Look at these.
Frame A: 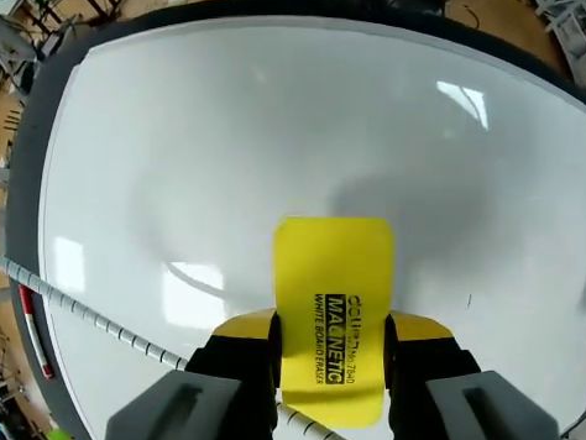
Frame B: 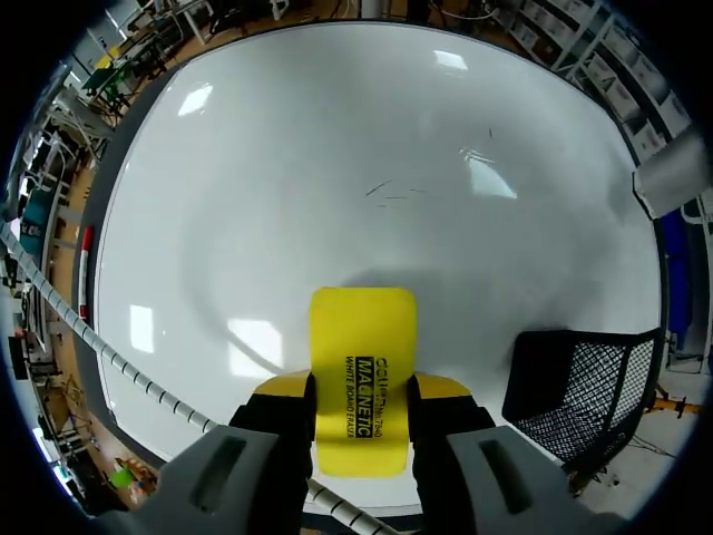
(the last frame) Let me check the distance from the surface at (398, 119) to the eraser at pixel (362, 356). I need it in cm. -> 18.0
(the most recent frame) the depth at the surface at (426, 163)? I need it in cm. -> 15.9
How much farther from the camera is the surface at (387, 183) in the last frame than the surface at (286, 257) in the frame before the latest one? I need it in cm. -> 5.9
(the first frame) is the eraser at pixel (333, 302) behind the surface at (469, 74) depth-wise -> No.
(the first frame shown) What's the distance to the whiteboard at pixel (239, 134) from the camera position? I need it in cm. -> 18.4
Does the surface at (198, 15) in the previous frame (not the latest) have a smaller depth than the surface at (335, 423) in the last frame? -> No.
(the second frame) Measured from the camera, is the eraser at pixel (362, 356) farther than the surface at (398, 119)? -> No.
